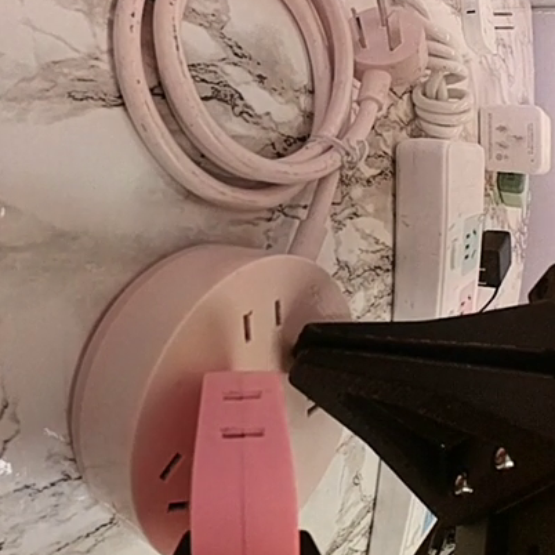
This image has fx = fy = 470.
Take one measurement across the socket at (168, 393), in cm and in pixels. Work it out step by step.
Physical size ~ 7.8 cm
Edges: (94, 491), (272, 256)
Size in the image = sqrt((272 - 94)**2 + (491 - 256)**2) = 295 px
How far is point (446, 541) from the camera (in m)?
0.483
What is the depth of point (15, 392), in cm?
10.5
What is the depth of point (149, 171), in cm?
12.3
